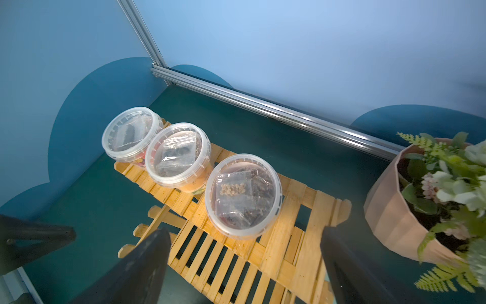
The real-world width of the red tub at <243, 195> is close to 0.067 m.
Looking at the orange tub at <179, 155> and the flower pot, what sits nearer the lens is the orange tub.
